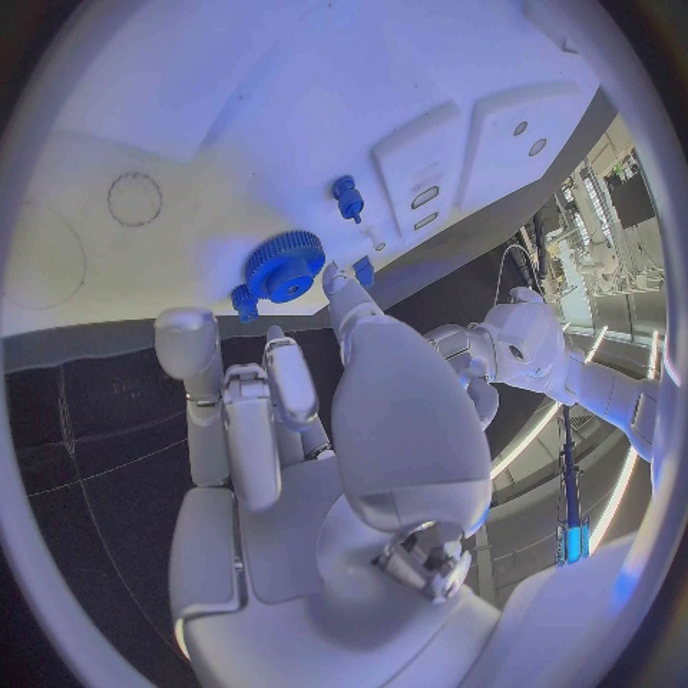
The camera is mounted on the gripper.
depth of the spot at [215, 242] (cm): 9.2
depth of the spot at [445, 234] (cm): 22.3
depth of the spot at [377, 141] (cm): 7.5
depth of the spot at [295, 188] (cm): 8.8
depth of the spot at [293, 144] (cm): 6.4
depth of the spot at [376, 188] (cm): 11.0
